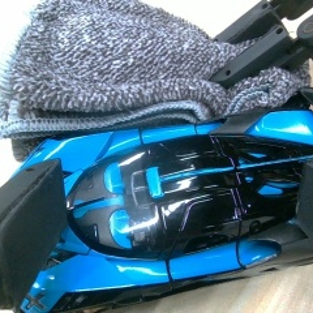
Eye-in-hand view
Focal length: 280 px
Find the depth of the grey knitted cloth near column 138, row 64. Measure in cm. Reply in plain English.
Measured from the camera, the grey knitted cloth near column 138, row 64 is 12.3 cm away.
Find the depth of point column 144, row 176. Measure in cm. Reply in plain English.
Measured from the camera, point column 144, row 176 is 9.9 cm away.
Find the depth of point column 101, row 151. Measure in cm. Reply in plain English.
Measured from the camera, point column 101, row 151 is 11.3 cm away.
Find the depth of point column 2, row 243. Measure in cm. Reply in plain English.
Measured from the camera, point column 2, row 243 is 5.9 cm away.
Find the depth of point column 98, row 158. Measure in cm. Reply in plain English.
Measured from the camera, point column 98, row 158 is 11.2 cm away.
Find the depth of point column 277, row 17. Measure in cm. Reply in plain English.
Measured from the camera, point column 277, row 17 is 13.2 cm away.
Depth to point column 54, row 223, please. Measure in cm. Reply in plain English.
The distance between the lens and point column 54, row 223 is 8.5 cm.
How far from the camera would you say point column 240, row 125 is? Measure in cm. Reply in plain English.
Relative to the camera, point column 240, row 125 sits at a depth of 12.1 cm.
